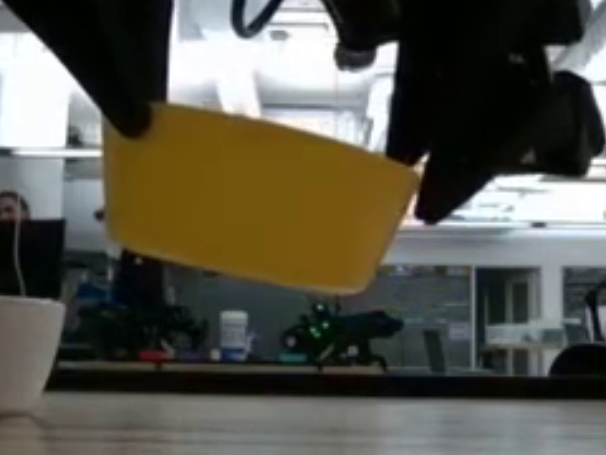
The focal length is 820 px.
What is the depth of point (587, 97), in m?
0.352
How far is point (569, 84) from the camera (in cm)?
35.9
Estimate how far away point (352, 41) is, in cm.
37.7
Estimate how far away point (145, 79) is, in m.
0.255
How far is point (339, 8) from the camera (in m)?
0.361
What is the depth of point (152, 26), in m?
0.260
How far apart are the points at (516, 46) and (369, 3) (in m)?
0.066
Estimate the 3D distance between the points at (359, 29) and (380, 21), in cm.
1.0
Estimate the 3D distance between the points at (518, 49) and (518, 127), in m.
0.045
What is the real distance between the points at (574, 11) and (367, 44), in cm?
9.6
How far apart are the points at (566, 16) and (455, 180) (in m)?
0.082
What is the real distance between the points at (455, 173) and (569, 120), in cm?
5.9
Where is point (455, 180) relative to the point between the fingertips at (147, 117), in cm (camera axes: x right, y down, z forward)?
10.6, 1.5, 4.5
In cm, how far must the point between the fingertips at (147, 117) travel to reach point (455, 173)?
11.7
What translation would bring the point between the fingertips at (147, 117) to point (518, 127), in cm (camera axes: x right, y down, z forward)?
13.1, -0.6, 5.2
